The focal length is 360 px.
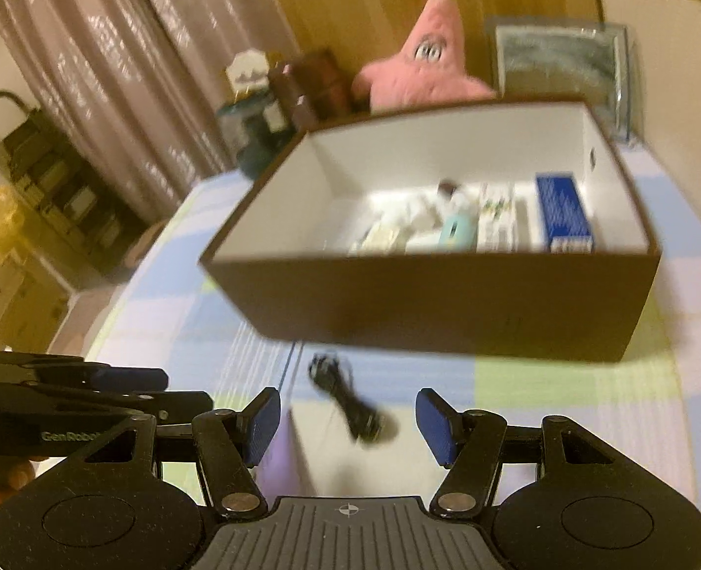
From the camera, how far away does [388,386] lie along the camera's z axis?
29.5 cm

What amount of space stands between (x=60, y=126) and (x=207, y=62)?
118.8 centimetres

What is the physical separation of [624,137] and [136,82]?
1884mm

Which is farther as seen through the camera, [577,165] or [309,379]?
[577,165]

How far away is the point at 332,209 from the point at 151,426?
0.44 m

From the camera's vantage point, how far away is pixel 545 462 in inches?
2.48

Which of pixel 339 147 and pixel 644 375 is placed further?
pixel 339 147

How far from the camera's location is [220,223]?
1.979 feet

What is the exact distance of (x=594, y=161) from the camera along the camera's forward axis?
299 mm

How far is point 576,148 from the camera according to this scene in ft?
1.12

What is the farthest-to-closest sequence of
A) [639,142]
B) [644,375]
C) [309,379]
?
[639,142]
[309,379]
[644,375]

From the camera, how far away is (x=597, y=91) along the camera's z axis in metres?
0.38

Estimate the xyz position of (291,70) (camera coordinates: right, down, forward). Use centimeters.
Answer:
(-8.5, -31.8, 47.5)

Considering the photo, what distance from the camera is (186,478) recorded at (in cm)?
29.0

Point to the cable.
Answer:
[349,400]

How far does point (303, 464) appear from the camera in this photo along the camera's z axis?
0.27m

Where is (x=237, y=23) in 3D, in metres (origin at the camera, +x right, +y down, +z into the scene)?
(-0.441, -1.046, 1.153)

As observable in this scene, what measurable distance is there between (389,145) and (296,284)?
24.5cm

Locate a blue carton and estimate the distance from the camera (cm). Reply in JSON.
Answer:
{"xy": [564, 212], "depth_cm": 26.5}
